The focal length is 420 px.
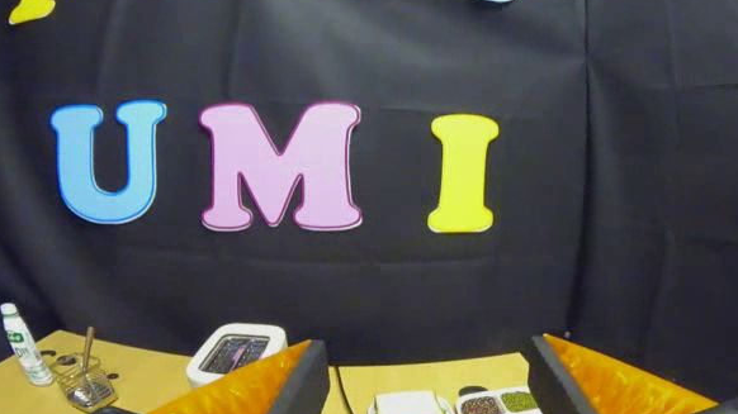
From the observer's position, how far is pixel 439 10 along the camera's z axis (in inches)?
36.31

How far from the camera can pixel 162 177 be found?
895mm

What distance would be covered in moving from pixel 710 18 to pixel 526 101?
0.563 metres

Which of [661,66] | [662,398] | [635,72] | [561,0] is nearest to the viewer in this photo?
[662,398]

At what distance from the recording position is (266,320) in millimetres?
968

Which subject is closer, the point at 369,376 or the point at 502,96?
the point at 369,376

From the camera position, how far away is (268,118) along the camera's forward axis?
0.907m

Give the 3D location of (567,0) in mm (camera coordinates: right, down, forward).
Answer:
(577, -689, 967)

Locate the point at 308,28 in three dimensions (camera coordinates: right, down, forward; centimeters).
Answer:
(-15.6, -47.5, 88.7)

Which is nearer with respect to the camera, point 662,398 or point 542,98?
point 662,398

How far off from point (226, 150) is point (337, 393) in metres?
0.640

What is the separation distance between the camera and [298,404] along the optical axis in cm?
11.1

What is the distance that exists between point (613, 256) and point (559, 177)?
0.288m

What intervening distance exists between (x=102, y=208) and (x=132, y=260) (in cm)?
16.4

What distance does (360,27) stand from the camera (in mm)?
904

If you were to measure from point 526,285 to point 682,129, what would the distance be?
0.620m

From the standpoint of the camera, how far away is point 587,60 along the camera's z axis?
1002mm

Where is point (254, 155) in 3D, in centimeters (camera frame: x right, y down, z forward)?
(-26.7, -13.0, 91.5)

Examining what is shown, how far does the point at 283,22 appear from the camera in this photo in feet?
2.870

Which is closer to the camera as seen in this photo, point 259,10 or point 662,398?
point 662,398

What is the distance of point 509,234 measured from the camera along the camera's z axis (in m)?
1.017

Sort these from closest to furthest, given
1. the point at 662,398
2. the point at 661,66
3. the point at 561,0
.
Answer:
the point at 662,398, the point at 661,66, the point at 561,0

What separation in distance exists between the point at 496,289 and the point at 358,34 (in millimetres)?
816
